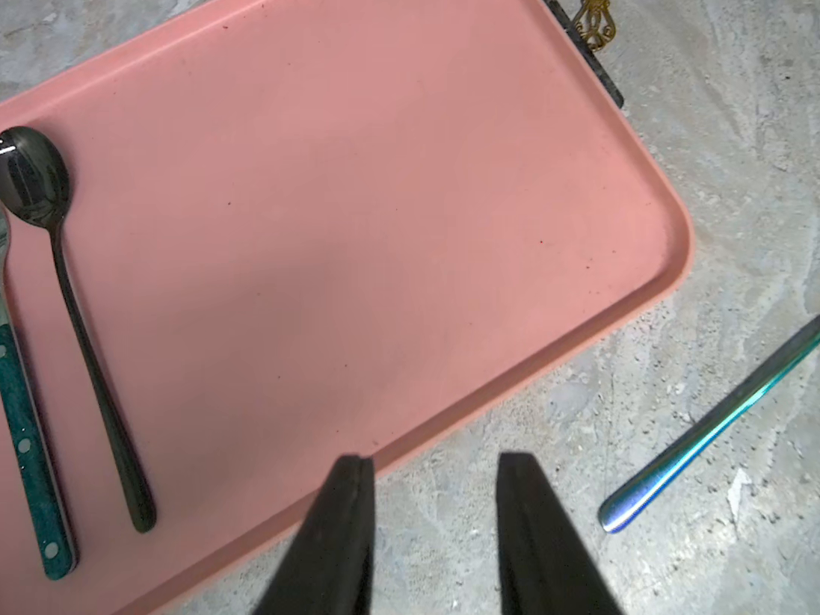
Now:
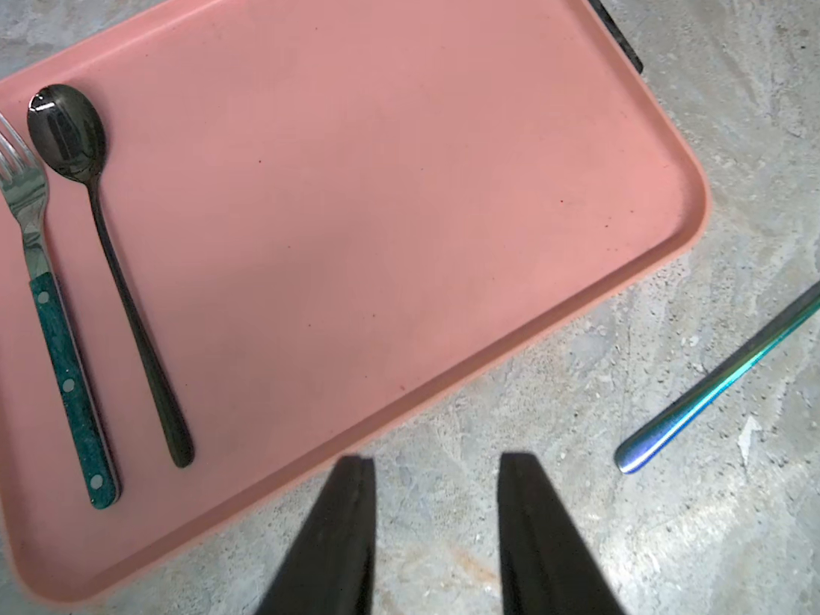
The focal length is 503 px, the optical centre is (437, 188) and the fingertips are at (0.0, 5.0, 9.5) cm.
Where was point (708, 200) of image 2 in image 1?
[693, 239]
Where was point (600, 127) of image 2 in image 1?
[581, 163]
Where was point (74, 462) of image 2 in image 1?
[28, 529]
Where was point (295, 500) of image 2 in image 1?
[262, 565]
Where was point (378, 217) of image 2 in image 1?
[351, 260]
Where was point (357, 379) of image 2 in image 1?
[328, 433]
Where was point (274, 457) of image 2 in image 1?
[240, 520]
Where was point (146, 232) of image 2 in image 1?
[111, 278]
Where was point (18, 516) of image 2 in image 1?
out of view
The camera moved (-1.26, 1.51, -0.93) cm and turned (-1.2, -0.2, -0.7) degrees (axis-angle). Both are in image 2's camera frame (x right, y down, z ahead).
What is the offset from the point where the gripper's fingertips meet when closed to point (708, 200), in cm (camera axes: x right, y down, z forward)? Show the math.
In image 1: (693, 239)
Lens distortion: small, but non-square pixels can throw off triangulation
Depth by eye ≈ 26.7 cm
Right of the camera = (x - centre x) · depth / focal length = (708 - 437) · 26.7 / 503 = 14.4 cm
Down from the camera = (y - centre y) · depth / focal length = (200 - 188) · 26.7 / 503 = 0.6 cm
Offset = (right, down, depth) - fingertips = (14.4, 0.6, 26.7) - (0.0, 5.0, 9.5) = (14.4, -4.4, 17.2) cm
Would the fingertips close on that exact spot? no
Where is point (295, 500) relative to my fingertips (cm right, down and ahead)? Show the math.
In image 1: (262, 565)
Lens distortion: small
Corrected for the turn = (262, 565) rotated by (1.2, 0.2, 0.7) degrees = (262, 546)
Shift in y = 546 - 500 = 46 px
Pixels from centre = 546 - 188 = 358 px
Depth = (focal length · move down - pixels from centre · move ahead) / shift = (503 · 1.51 - 358 · (-0.93)) / 46 = (759.53 - (-332.94)) / 46 = 1092.47 / 46 = 23.7 cm
Right of the camera ≈ -6.7 cm
Down from the camera ≈ 13.7 cm
Offset = (right, down, depth) - fingertips = (-6.7, 13.7, 23.7) - (0.0, 5.0, 9.5) = (-6.7, 8.7, 14.2) cm
Would the fingertips close on that exact spot? no
